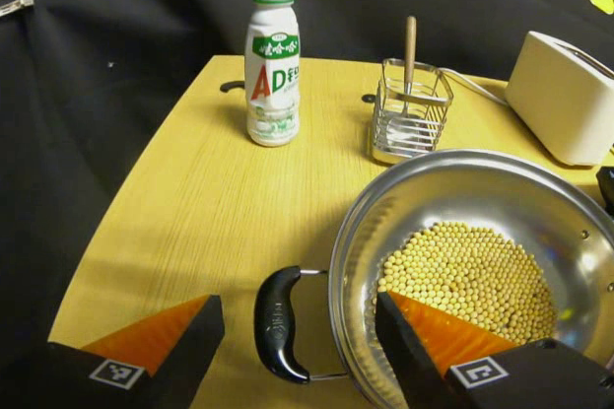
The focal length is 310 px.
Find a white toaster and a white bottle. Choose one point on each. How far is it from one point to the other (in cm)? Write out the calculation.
White toaster: pixel (550, 70), depth ≈ 37.1 cm
White bottle: pixel (274, 24), depth ≈ 28.7 cm
Offset across the image ≈ 43.1 cm
Depth offset = 37.1 - 28.7 = 8.4 cm
Distance = √(offset across the image² + depth offset²) = √(43.1² + 8.4²) = 43.9 cm
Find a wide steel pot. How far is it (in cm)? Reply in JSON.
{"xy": [484, 188], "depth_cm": 25.8}
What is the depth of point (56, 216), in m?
0.589
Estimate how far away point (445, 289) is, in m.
0.222
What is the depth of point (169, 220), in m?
0.283
